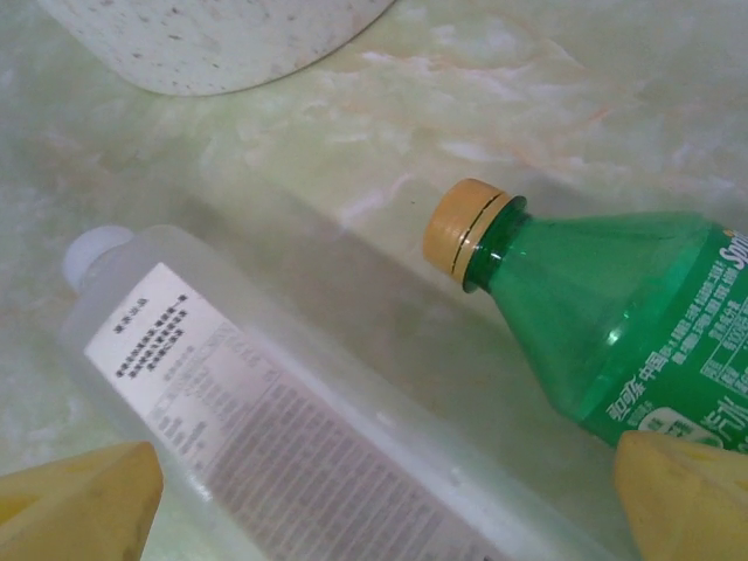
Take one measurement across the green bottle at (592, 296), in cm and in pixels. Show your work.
True size ≈ 5.1 cm
Endpoints: (574, 419), (605, 216)
Size in the image = √((605 − 574)² + (419 − 216)²) = 205 px
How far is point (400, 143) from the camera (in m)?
0.195
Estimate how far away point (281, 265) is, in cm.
18.8
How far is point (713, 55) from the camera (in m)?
0.174
